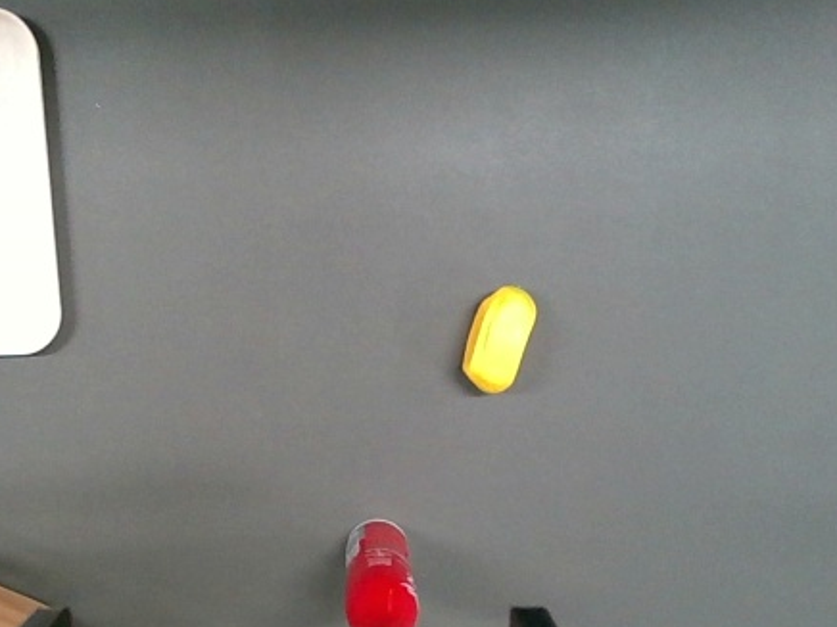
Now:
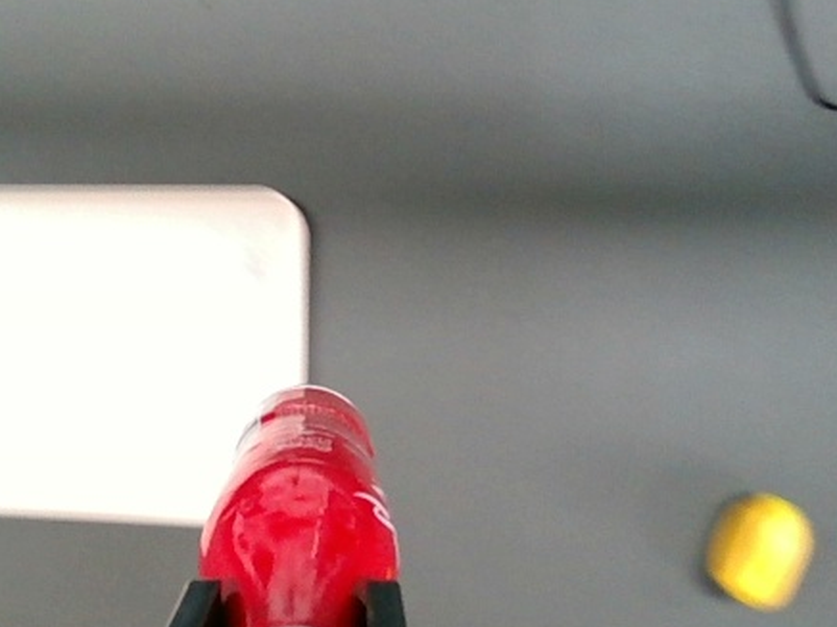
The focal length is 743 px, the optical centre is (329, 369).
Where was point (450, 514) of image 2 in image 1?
[213, 332]
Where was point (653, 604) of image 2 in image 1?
[414, 405]
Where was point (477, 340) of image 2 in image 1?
[224, 155]
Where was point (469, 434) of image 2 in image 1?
[224, 250]
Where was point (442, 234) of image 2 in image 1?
[181, 49]
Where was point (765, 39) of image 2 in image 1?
out of view
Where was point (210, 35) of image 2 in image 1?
out of view
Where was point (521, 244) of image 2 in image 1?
[259, 55]
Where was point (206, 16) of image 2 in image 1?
out of view
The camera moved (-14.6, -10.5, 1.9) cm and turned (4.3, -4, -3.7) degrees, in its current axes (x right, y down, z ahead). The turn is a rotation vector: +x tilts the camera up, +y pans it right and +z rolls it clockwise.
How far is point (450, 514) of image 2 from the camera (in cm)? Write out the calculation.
Match in image 1: (213, 332)
Lens distortion: small
Without the rotation = (213, 332) rotated by (-4.3, 4, 3.7) degrees = (267, 382)
Parallax in x = 267 - 450 = -183 px
Pixels from centre = 267 - 329 = -62 px
Depth = (focal length * move right - pixels from centre * move ahead) / parallax = (743 * (-14.6) - (-62) * 1.9) / (-183) = (-10847.8 - (-117.8)) / (-183) = -10730 / (-183) = 58.6 cm
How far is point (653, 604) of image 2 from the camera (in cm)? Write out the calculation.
Match in image 1: (414, 405)
Lens distortion: small
Without the rotation = (414, 405) rotated by (-4.3, 4, 3.7) degrees = (463, 469)
Parallax in x = 463 - 653 = -190 px
Pixels from centre = 463 - 329 = 134 px
Depth = (focal length * move right - pixels from centre * move ahead) / parallax = (743 * (-14.6) - 134 * 1.9) / (-190) = (-10847.8 - 254.6) / (-190) = -11102.4 / (-190) = 58.4 cm
